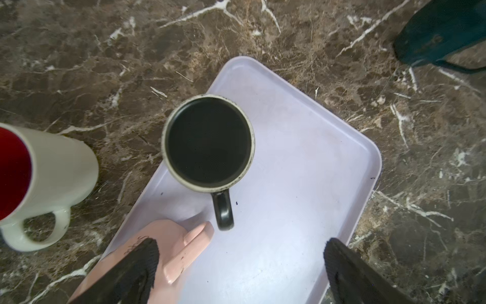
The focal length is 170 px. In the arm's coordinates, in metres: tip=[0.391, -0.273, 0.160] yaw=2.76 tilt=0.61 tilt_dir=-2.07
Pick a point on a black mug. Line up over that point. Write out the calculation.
Black mug: at (208, 136)
Going straight down, the gripper lands at: (233, 219)
Gap right in the image ≈ -0.023 m
Gap up in the image ≈ 0.071 m
Image right, in the arm's axes = (cos(yaw), sin(yaw)) = (cos(2.76), sin(2.76)) = (-0.928, 0.372)
Image up, in the arm's axes = (-sin(yaw), cos(yaw)) = (-0.372, -0.928)
Move = gap right * image right + gap up * image up = -0.023 * (-0.928, 0.372) + 0.071 * (-0.372, -0.928) = (-0.005, -0.074) m
Goal = tip + move = (0.391, -0.273) + (-0.005, -0.074) = (0.386, -0.347) m
Length of the move = sqrt((-0.005)^2 + (-0.074)^2) = 0.074 m
Lined up before the move (within 0.02 m)? 0.074 >= 0.02, so no
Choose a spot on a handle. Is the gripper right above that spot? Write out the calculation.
Handle: at (198, 238)
Going straight down, the gripper lands at: (233, 219)
Gap right in the image ≈ -0.034 m
Gap up in the image ≈ -0.019 m
Image right, in the arm's axes = (cos(yaw), sin(yaw)) = (cos(2.76), sin(2.76)) = (-0.928, 0.372)
Image up, in the arm's axes = (-sin(yaw), cos(yaw)) = (-0.372, -0.928)
Move = gap right * image right + gap up * image up = -0.034 * (-0.928, 0.372) + (-0.019) * (-0.372, -0.928) = (0.039, 0.005) m
Goal = tip + move = (0.391, -0.273) + (0.039, 0.005) = (0.430, -0.268) m
Length of the move = sqrt(0.039^2 + 0.005^2) = 0.039 m
Lined up (within 0.02 m)? 0.039 >= 0.02, so no
